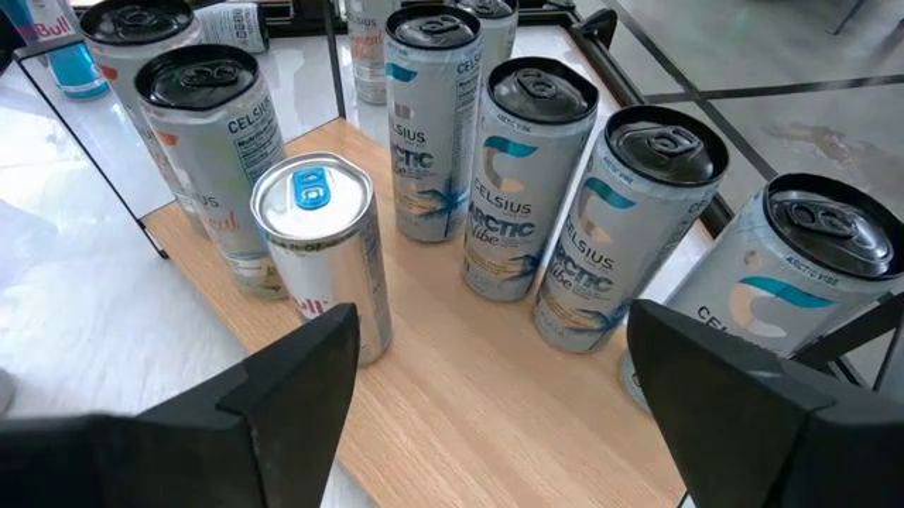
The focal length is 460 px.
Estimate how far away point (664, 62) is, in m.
2.326
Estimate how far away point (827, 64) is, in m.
2.392
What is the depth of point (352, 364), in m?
0.099
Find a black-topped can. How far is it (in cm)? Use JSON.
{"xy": [657, 164], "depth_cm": 19.1}
